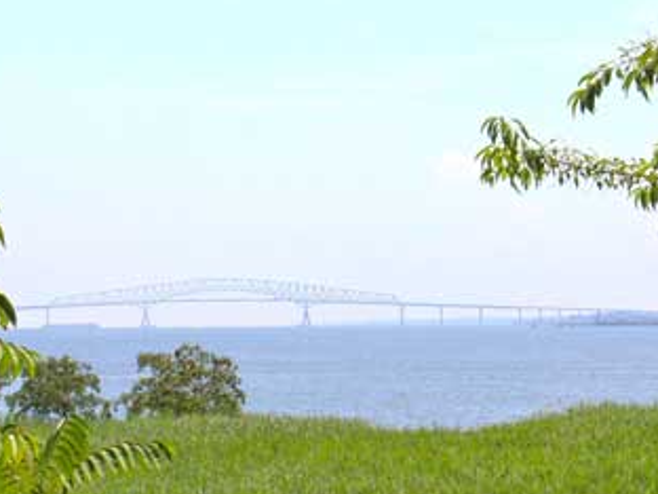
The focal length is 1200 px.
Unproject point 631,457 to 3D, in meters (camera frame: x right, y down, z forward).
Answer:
(4.39, 3.04, 17.09)

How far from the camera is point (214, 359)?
44910mm

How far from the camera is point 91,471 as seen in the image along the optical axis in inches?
136

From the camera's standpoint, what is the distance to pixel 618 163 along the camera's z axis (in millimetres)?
5657

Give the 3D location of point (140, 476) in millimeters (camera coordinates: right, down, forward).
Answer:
(-2673, 3252, 16962)

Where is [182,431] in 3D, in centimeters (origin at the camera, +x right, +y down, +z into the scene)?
(-272, 344, 2228)

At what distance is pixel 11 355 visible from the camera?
3.51 metres

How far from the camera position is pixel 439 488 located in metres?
14.8

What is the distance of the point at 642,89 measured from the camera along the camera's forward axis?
545 centimetres

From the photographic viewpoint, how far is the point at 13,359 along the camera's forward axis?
11.5 feet

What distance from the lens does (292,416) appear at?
83.4 ft

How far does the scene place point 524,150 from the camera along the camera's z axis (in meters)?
5.90
